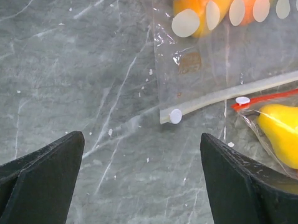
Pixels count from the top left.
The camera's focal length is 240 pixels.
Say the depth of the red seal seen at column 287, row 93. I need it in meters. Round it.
~0.30 meters.
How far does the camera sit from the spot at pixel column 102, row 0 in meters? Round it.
~0.28 meters.
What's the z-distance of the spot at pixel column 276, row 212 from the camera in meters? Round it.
~0.07 meters.
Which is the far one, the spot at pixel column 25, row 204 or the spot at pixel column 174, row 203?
The spot at pixel column 174, row 203.
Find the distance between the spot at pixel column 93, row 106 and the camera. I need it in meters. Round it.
~0.25 meters.
